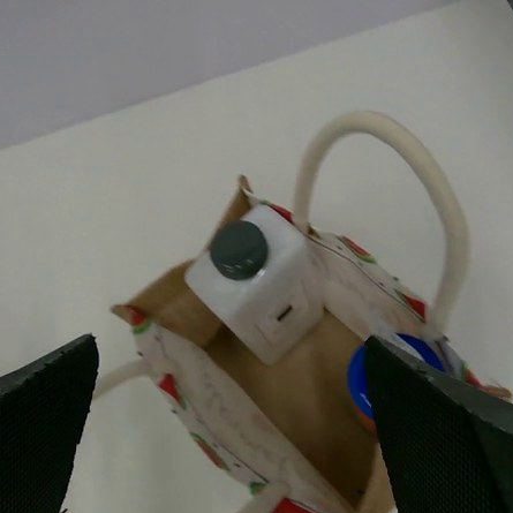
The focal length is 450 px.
Do you need to move left to be aligned with the canvas bag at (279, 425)?
Answer:
Nope
What's the distance from my viewpoint to the canvas bag?
Answer:
About 0.397m
Distance from the jaw tips to the dark grey cap at (238, 250) along the approach axis?
Answer:
About 0.107m
